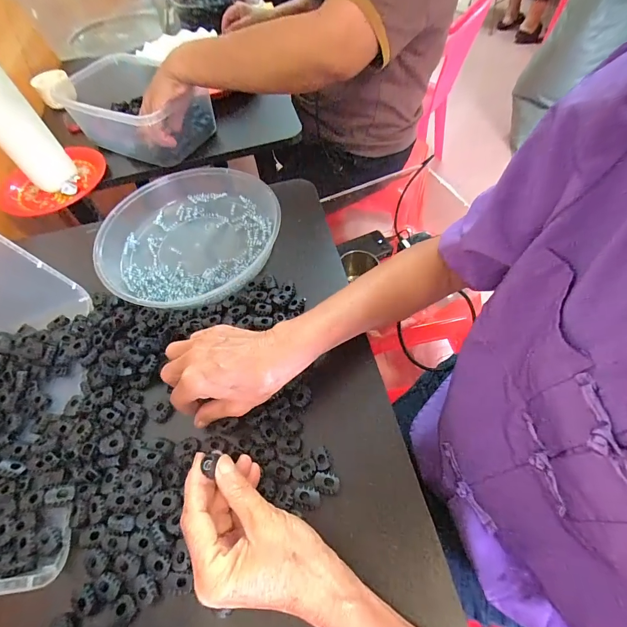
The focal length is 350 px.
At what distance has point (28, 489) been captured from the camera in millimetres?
305

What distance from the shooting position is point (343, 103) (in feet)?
2.353

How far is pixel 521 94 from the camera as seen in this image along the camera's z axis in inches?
61.67

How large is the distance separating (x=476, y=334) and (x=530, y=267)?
0.095m

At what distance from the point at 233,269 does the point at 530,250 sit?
0.316 meters

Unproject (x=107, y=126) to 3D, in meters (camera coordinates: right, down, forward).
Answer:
(-0.347, -0.315, 0.583)

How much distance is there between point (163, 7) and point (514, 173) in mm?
1046

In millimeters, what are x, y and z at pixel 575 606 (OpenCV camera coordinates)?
(207, 231, 274)

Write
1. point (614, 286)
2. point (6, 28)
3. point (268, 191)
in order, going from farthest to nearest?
point (6, 28)
point (268, 191)
point (614, 286)

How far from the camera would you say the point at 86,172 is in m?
0.588

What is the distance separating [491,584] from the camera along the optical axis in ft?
1.108

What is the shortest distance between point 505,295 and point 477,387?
111 mm

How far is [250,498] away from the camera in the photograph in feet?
0.763

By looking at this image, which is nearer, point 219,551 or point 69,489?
point 219,551

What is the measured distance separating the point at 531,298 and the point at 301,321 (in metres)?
0.189

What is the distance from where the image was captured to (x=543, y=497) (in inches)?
12.00

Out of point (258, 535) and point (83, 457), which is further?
point (83, 457)

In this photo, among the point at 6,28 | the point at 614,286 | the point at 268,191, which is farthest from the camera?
the point at 6,28

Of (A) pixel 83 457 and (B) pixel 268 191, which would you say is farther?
(B) pixel 268 191

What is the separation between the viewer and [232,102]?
63.8 centimetres

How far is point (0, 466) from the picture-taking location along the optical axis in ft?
1.040

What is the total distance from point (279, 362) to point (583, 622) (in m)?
0.308

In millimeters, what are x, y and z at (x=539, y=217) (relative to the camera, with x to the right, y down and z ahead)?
(162, -68, 248)
